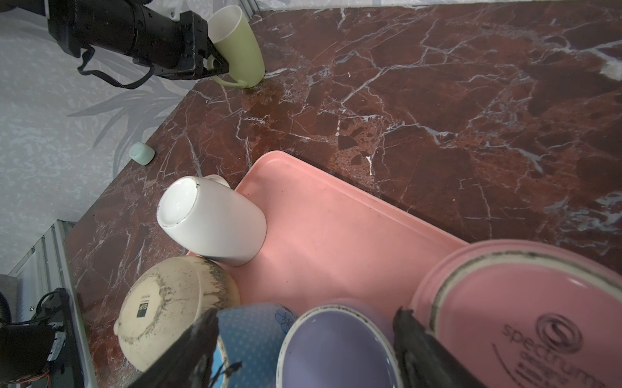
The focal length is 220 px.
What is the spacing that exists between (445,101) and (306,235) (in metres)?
0.23

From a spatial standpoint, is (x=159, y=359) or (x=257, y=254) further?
(x=257, y=254)

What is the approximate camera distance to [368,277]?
0.712 ft

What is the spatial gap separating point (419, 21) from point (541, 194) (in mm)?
298

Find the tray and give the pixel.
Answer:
(337, 234)

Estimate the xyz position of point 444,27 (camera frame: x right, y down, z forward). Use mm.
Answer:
(206, -229, 319)

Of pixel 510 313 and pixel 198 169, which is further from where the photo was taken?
pixel 198 169

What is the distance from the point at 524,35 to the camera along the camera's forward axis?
26.6 cm

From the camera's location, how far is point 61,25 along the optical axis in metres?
0.21

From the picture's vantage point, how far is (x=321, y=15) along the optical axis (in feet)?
1.52

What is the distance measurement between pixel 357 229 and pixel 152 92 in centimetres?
62.0

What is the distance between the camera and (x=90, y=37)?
22.2 cm

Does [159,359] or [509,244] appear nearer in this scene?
[159,359]

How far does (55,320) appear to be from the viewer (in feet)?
1.15

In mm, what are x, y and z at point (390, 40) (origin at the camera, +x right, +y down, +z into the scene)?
(139, -232, 351)

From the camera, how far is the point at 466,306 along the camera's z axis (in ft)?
0.30

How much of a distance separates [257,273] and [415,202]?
0.641ft

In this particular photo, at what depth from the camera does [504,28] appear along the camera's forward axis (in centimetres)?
28.0
